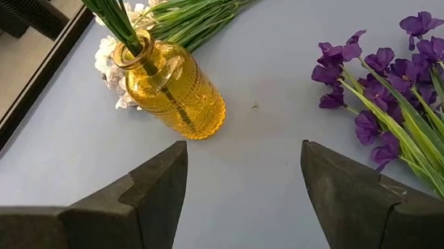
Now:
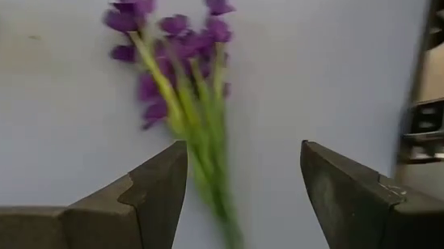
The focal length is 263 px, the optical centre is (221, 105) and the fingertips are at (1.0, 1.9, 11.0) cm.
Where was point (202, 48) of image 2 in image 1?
[418, 74]
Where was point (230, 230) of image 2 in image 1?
out of view
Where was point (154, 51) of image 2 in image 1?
[364, 91]
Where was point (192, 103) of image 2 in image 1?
[429, 135]
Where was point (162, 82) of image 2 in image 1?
[386, 118]
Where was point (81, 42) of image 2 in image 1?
[292, 101]
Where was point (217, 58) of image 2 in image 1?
[440, 80]
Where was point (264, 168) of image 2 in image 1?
out of view
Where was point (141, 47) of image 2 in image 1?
[354, 90]
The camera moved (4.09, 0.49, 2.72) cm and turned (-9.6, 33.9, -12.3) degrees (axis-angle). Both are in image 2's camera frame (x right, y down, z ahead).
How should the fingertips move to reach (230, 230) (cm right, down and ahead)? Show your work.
Match in image 1: out of view, so can't triangulate
Depth ≈ 22.9 cm
Right of the camera = (x - centre x) × depth / focal length = (230 - 221) × 22.9 / 263 = 0.8 cm
Down from the camera = (y - centre y) × depth / focal length = (230 - 105) × 22.9 / 263 = 10.9 cm
Offset = (right, down, depth) - fingertips = (0.8, 10.9, 22.9) - (1.0, 1.9, 11.0) = (-0.2, 9.0, 11.9) cm
Would the fingertips close on that exact spot? no
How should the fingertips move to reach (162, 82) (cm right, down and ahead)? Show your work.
Match in image 1: (386, 118)
Lens distortion: small
Corrected for the turn = (386, 118) rotated by (9.6, -33.9, 12.3) degrees = (212, 88)
Disparity in x = 212 - 162 = 50 px
Pixels from centre = 212 - 221 = -9 px
Depth = (focal length × move right - pixels from centre × move ahead) / disparity = (263 × 4.09 - (-9) × 2.72) / 50 = (1075.67 - (-24.48)) / 50 = 1100.15 / 50 = 22.0 cm
Right of the camera = (x - centre x) × depth / focal length = (162 - 221) × 22.0 / 263 = -4.9 cm
Down from the camera = (y - centre y) × depth / focal length = (82 - 105) × 22.0 / 263 = -1.9 cm
Offset = (right, down, depth) - fingertips = (-4.9, -1.9, 22.0) - (1.0, 1.9, 11.0) = (-5.9, -3.8, 11.0) cm
Would the fingertips close on that exact spot? no
